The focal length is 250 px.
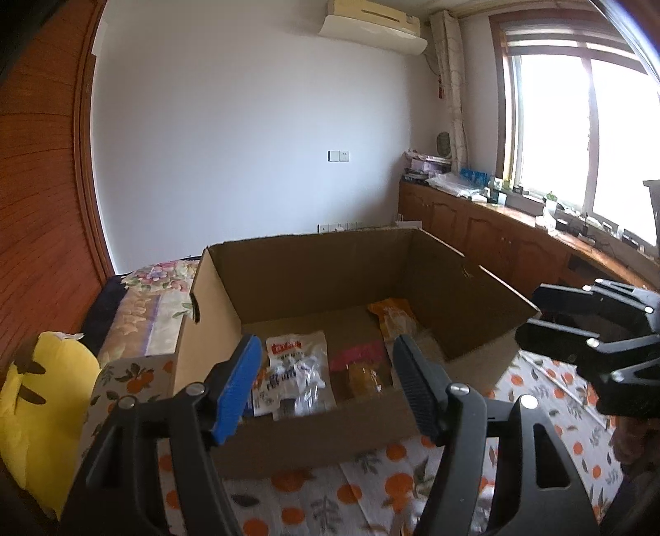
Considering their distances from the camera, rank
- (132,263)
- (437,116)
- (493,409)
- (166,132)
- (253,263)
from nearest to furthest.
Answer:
(493,409) < (253,263) < (166,132) < (132,263) < (437,116)

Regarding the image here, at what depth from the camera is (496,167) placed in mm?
1476

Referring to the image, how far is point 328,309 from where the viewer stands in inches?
14.93

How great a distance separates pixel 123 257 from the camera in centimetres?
156.6

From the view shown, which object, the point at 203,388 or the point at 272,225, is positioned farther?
the point at 272,225

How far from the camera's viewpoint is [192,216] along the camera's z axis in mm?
1668

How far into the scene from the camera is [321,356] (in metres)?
0.28

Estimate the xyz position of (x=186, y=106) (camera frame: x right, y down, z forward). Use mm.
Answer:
(-984, -1158, 1276)

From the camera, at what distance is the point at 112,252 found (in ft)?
4.93

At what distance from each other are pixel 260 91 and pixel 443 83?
4.830ft

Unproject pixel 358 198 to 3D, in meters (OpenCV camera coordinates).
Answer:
(0.258, -0.632, 2.056)

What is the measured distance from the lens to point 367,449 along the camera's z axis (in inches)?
7.00

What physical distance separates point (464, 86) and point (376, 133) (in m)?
0.91

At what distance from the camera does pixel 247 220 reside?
1.84 metres

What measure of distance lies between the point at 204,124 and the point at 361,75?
125.7cm

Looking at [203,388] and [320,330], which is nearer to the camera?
[203,388]

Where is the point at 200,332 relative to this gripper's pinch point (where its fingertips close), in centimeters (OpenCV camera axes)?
(-10.5, 1.4, 5.5)

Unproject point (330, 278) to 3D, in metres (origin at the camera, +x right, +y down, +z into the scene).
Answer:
(0.004, 0.007, 0.355)

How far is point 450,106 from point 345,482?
227.3 cm

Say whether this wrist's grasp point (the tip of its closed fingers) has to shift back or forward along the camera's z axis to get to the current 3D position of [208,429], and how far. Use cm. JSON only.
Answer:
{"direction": "back", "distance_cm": 7.4}

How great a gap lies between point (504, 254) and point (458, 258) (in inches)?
50.78

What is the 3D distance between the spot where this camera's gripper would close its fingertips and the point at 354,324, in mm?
231

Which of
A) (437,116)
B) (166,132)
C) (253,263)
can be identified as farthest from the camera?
(437,116)

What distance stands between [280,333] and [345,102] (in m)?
1.93

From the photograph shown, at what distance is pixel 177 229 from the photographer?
1663mm

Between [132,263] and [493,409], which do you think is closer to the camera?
[493,409]

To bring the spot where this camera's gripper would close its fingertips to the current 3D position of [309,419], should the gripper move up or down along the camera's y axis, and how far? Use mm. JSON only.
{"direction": "down", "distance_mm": 39}
